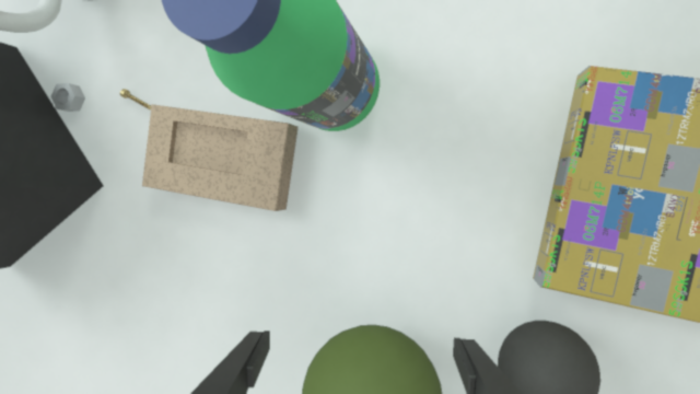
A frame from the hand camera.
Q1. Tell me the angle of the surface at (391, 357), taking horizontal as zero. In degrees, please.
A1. 63

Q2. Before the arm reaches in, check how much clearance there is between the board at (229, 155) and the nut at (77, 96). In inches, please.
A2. 2.4

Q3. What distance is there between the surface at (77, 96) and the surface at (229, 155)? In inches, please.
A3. 4.5

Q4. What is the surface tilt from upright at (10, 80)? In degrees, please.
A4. 0

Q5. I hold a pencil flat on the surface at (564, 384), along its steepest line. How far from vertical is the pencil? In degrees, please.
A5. 80

